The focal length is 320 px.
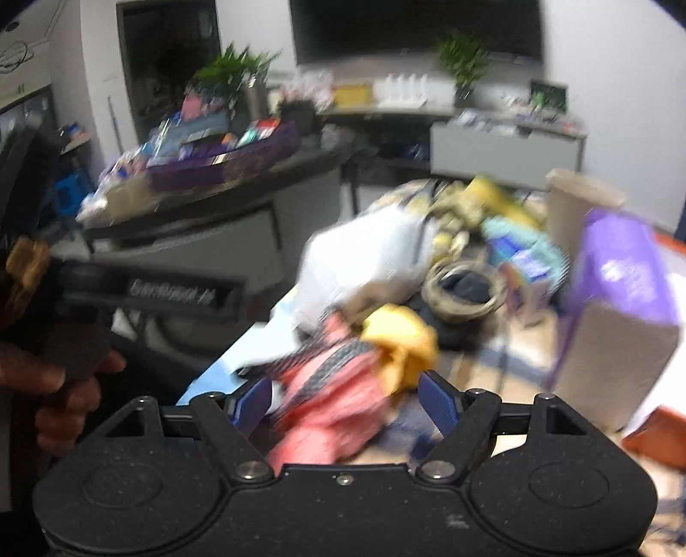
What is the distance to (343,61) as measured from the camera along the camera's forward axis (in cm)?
153.8

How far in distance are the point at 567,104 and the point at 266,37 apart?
1.944 m

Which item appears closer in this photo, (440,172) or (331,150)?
(331,150)

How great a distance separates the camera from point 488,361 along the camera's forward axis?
8.69 inches

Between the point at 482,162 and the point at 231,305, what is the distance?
128.0cm

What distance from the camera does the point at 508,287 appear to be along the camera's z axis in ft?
0.836

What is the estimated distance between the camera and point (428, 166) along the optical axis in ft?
4.424

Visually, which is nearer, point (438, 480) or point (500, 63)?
point (438, 480)

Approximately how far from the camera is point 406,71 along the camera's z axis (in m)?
1.408

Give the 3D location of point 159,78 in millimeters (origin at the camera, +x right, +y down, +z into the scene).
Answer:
(-2228, -2662, 2647)

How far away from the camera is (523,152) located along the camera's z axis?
1004 mm

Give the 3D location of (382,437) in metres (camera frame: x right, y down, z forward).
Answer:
(0.023, 0.086, 0.188)

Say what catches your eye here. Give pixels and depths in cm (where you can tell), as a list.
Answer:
- pink scrunchie (335,394)
- yellow sponge (401,339): 19.2 cm

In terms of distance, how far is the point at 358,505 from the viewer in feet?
0.155

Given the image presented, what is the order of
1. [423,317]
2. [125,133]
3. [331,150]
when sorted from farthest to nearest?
[125,133] → [331,150] → [423,317]

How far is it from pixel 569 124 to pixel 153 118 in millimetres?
3819

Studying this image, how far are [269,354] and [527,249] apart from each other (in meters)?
0.264

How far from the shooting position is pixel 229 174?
460 millimetres
